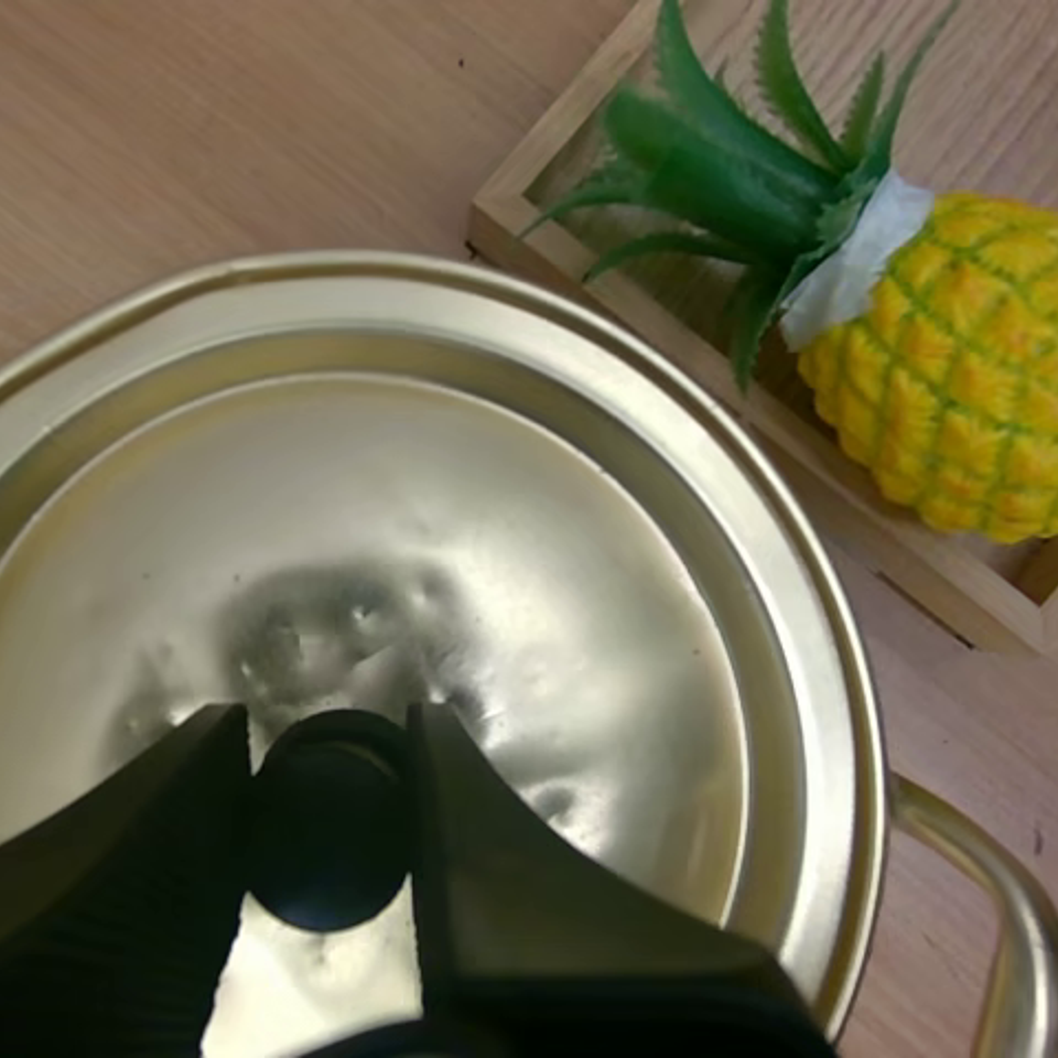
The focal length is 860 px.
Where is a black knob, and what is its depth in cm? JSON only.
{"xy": [327, 849], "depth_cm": 11.9}
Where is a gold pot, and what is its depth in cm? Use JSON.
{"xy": [1032, 944], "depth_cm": 11.6}
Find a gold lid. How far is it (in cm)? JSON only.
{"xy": [362, 530], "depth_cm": 14.3}
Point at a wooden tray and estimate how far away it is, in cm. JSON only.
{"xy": [583, 261], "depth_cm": 18.7}
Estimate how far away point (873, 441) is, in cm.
16.7
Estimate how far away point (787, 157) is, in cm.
16.0
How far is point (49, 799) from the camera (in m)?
0.143
